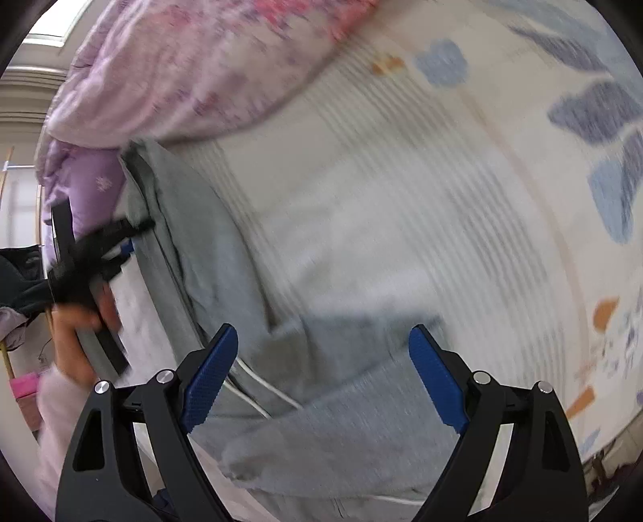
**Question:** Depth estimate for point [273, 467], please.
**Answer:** 29.5 centimeters.

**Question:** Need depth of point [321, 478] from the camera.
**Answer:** 26.2 centimeters.

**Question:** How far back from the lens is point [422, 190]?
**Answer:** 19.3 centimeters.

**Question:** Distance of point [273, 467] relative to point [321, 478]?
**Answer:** 8.6 centimeters.

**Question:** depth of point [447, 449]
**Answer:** 18.9 centimeters.

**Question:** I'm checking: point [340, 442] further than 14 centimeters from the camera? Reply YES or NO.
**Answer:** YES.

